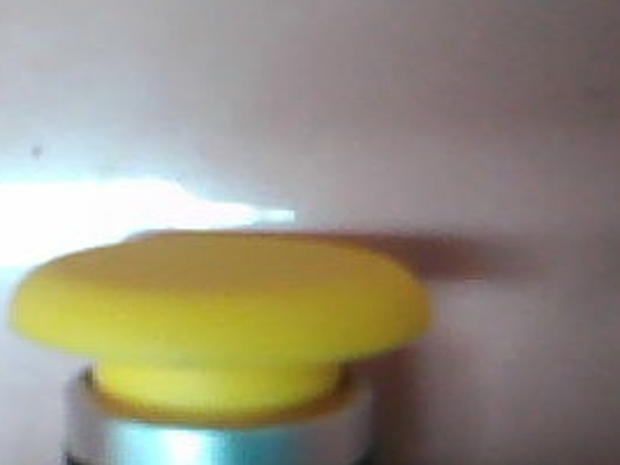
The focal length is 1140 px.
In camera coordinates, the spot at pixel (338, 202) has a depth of 5.1 inches.
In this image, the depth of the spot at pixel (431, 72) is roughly 5.1 inches.
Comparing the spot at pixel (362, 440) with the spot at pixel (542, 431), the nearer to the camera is the spot at pixel (362, 440).
